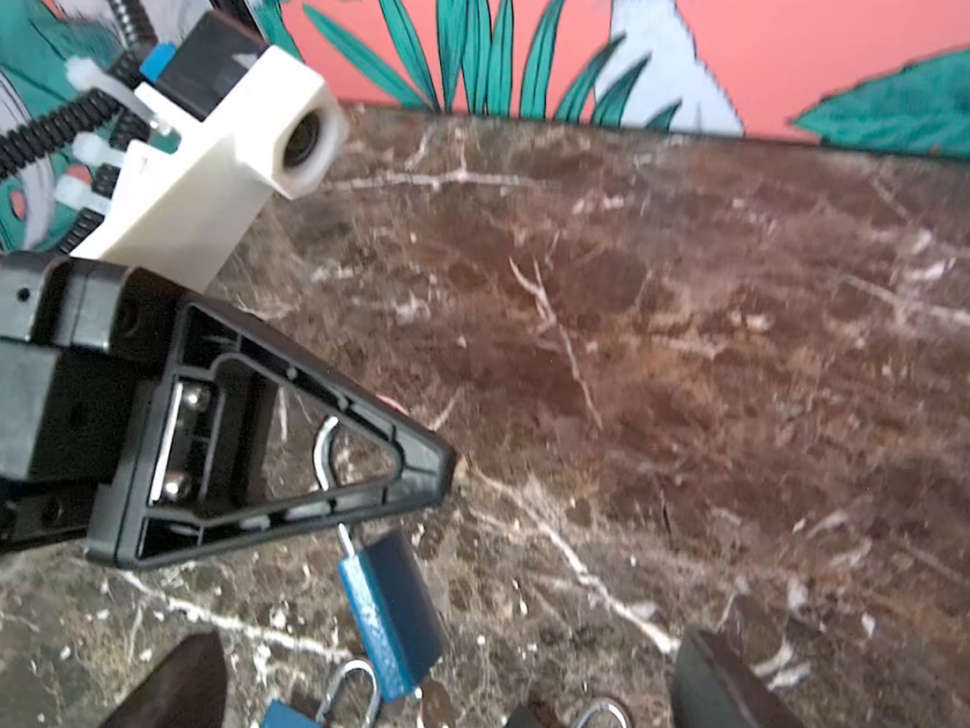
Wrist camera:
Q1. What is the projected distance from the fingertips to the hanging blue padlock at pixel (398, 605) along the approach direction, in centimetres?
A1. The hanging blue padlock at pixel (398, 605) is 4.7 cm ahead.

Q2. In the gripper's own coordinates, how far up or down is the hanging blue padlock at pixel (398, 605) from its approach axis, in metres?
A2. The gripper's vertical error to the hanging blue padlock at pixel (398, 605), expressed in its own frame, is 0.044 m down.

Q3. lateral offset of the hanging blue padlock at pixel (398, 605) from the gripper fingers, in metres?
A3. 0.010 m left.

